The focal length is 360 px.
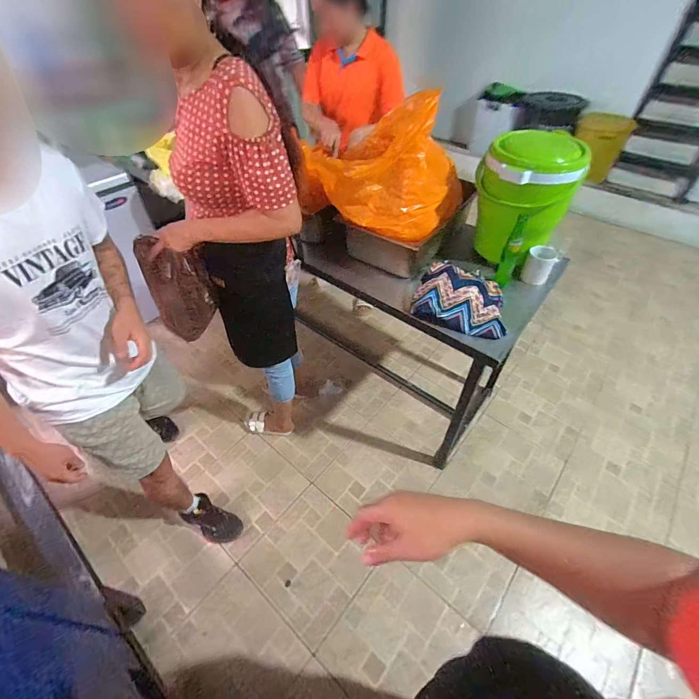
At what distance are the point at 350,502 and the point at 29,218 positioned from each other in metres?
1.300

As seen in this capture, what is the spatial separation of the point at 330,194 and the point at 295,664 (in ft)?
4.689

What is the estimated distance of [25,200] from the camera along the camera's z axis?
0.673 m

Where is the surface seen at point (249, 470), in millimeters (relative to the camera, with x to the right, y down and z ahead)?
(-431, 520, 1527)

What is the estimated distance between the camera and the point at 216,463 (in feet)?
5.081

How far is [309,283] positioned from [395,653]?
6.069 feet

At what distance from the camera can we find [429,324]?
1031mm

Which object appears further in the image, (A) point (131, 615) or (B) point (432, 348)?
(B) point (432, 348)

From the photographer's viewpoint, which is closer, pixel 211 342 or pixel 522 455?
pixel 522 455

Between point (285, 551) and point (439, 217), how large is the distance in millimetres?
1294

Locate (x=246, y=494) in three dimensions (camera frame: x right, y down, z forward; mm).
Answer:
(-422, 595, 1465)

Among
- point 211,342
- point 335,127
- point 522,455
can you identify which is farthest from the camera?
point 211,342

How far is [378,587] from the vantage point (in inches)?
49.44

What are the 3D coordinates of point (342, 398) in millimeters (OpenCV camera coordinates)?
(-36, 243, 1758)

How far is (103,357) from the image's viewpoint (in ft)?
2.783

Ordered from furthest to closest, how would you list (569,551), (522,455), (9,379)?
1. (522,455)
2. (9,379)
3. (569,551)

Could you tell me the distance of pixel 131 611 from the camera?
1129 millimetres

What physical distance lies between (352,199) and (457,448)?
3.626 ft

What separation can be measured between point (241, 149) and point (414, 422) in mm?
1315

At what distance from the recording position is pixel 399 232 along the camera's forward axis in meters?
1.065

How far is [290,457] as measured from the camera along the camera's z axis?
1.567m

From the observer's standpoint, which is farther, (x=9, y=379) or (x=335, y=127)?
(x=335, y=127)

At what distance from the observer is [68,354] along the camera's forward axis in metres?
0.788
